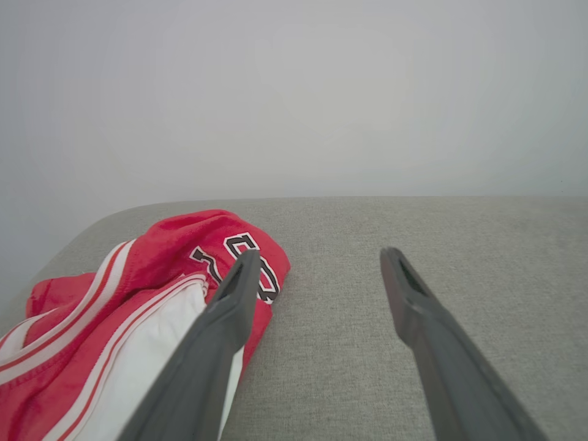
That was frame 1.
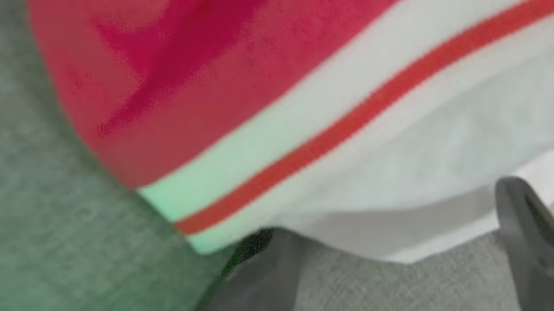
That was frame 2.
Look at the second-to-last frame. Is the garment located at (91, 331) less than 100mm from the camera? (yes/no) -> No
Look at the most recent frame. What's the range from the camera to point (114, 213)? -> About 79mm
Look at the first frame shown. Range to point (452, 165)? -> About 523mm
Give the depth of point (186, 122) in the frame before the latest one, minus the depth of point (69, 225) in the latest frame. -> 449mm
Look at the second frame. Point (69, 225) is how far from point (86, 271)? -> About 7mm
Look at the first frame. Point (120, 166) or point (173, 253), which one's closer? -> Point (173, 253)
